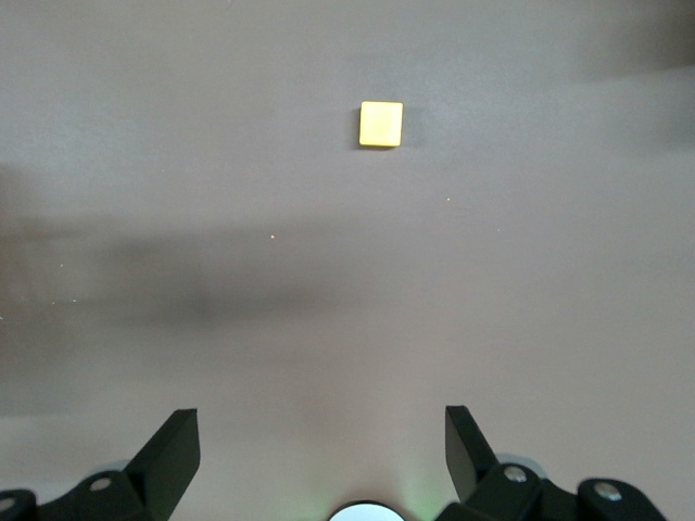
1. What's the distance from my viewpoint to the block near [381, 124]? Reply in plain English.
Its depth is about 50.7 centimetres.
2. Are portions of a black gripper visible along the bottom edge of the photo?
Yes, portions of a black gripper are visible along the bottom edge.
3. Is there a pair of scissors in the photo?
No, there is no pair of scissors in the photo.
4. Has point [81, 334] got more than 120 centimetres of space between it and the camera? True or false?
false
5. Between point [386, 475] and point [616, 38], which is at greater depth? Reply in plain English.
Point [386, 475] is the more distant one.
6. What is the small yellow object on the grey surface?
The small yellow object appears to be a block.
